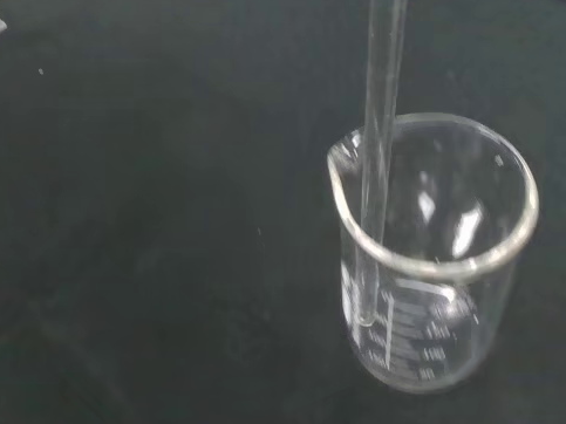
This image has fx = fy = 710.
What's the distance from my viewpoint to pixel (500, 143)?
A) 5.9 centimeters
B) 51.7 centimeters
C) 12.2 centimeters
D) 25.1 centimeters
D) 25.1 centimeters

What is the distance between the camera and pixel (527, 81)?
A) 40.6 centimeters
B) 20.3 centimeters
A) 40.6 centimeters

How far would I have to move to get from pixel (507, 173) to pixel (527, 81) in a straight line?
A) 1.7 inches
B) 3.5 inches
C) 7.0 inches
C) 7.0 inches

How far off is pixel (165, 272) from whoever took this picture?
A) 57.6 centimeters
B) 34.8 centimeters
B) 34.8 centimeters

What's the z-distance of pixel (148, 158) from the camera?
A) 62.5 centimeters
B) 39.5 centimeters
B) 39.5 centimeters

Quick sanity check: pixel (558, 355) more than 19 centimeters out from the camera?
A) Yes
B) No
A) Yes

